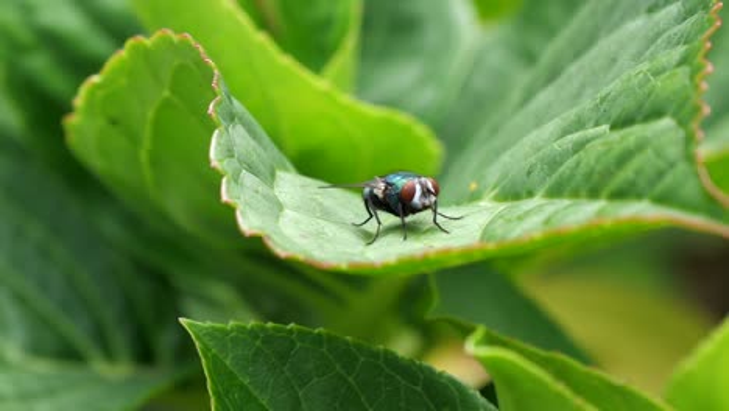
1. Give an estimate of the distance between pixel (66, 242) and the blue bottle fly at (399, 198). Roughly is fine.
Around 5 centimetres.
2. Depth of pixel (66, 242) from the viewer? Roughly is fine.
Around 16 centimetres.
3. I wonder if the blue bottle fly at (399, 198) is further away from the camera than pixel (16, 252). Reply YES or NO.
NO.
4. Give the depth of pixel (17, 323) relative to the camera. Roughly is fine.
Around 15 centimetres.
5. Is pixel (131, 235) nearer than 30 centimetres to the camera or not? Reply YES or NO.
YES.
